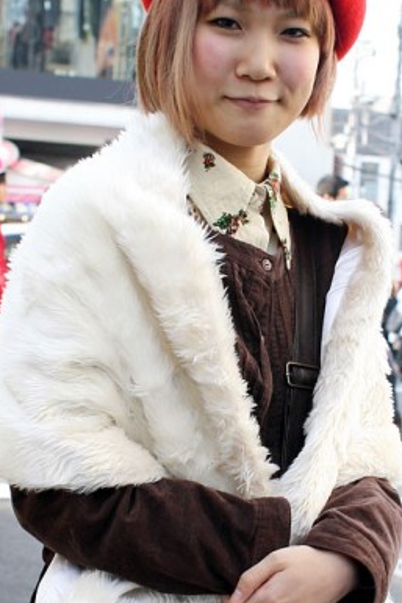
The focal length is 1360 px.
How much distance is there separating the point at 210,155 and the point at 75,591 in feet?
1.89

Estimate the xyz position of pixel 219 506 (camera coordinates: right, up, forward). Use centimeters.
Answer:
(2, -24, 157)

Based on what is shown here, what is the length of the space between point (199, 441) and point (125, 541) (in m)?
0.16

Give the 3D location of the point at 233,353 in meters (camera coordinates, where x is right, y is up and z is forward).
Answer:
(0.04, -0.06, 1.63)

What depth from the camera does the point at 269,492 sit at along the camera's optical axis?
166 centimetres

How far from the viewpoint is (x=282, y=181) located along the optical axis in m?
1.88

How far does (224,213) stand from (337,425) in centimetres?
31

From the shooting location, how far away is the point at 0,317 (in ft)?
5.41

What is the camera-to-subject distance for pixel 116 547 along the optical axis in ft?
5.11

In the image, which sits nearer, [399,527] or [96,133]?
[399,527]

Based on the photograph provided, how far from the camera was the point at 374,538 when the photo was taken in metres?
1.64

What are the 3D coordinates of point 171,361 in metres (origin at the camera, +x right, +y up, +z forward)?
(-0.04, -0.07, 1.62)

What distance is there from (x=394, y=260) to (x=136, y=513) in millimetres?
668

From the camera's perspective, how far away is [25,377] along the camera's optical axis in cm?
160

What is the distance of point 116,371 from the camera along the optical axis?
1.60 m

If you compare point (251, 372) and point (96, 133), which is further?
point (96, 133)

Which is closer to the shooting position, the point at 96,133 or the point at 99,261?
the point at 99,261

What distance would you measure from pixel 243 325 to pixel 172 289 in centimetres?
15

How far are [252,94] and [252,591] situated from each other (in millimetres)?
616

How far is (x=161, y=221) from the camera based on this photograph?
63.3 inches

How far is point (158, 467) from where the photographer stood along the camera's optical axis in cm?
161
